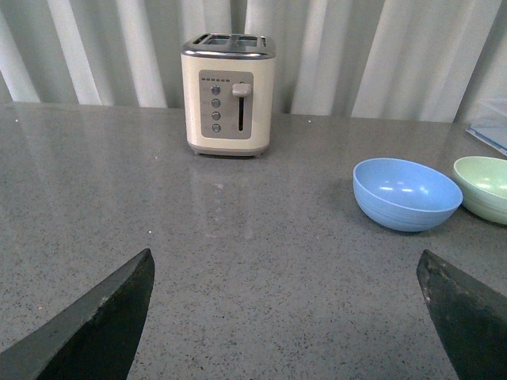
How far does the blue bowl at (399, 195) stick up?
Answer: roughly 55mm
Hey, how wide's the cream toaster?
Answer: roughly 142mm
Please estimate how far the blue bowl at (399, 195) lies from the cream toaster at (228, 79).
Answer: roughly 306mm
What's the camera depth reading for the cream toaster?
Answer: roughly 481mm
